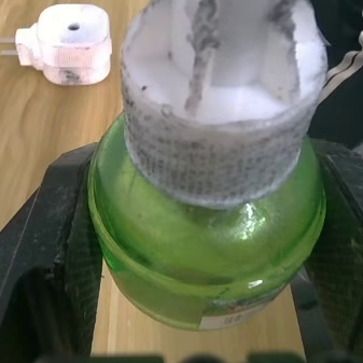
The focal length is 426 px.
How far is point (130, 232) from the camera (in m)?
0.07
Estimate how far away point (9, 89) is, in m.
0.33
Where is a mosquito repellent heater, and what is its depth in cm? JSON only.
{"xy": [69, 45], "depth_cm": 31.5}
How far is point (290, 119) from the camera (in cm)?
5.4
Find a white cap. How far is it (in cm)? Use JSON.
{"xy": [223, 28], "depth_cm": 5.1}
